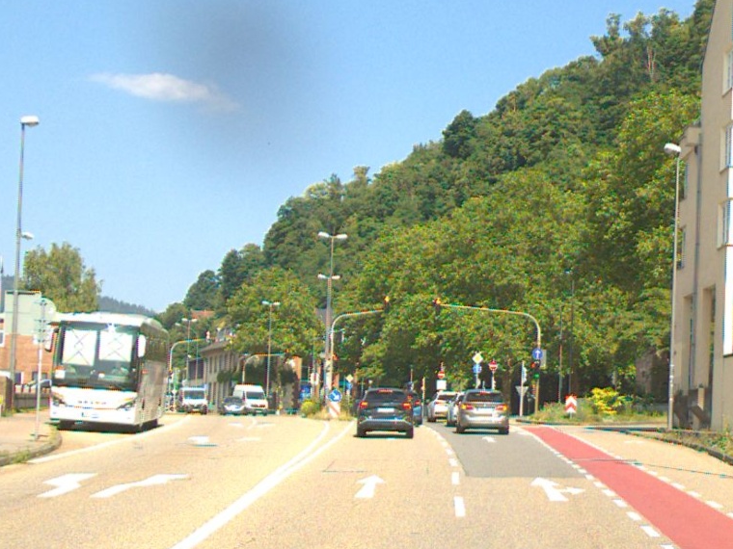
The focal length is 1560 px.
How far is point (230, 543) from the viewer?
15.1 metres

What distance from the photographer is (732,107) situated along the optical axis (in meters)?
55.2

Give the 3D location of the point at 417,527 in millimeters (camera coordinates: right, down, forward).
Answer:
(547, 2615, 16794)

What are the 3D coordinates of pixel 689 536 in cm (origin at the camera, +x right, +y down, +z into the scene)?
(335, 260, 1588)

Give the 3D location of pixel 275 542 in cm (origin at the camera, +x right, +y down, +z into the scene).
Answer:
(-88, 249, 1521)

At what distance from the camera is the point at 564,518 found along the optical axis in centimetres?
1787

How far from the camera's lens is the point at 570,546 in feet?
48.9

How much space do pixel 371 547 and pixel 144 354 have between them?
33.5 meters

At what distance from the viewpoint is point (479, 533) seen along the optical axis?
16311 millimetres

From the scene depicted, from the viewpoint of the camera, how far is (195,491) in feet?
73.3

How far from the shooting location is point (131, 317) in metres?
53.7

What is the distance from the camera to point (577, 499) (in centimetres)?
2115

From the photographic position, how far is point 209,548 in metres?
14.7
